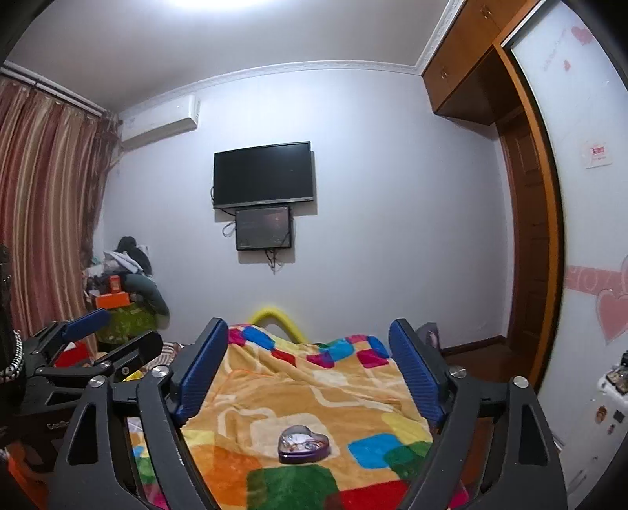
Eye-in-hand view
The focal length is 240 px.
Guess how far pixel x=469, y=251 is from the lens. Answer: around 1.61 metres
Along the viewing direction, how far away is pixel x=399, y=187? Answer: around 1.62 metres
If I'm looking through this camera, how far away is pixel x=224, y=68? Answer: around 1.57 metres
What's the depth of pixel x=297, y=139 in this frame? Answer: around 1.64 metres
